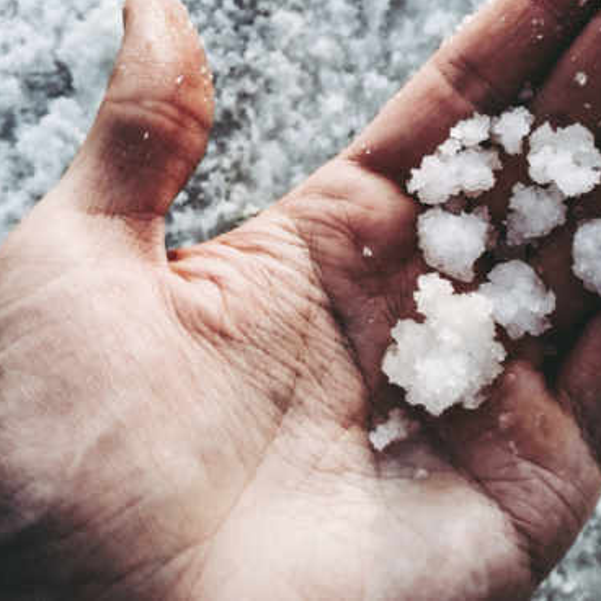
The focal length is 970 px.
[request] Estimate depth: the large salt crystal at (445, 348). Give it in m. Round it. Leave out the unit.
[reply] 0.19
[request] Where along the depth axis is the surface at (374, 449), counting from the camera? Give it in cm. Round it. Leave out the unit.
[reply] 19
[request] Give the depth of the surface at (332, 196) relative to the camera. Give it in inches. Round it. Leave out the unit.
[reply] 8
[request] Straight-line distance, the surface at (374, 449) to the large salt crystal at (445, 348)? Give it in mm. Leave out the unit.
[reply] 24
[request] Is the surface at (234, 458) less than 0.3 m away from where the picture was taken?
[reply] yep
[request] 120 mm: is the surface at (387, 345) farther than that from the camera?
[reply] yep
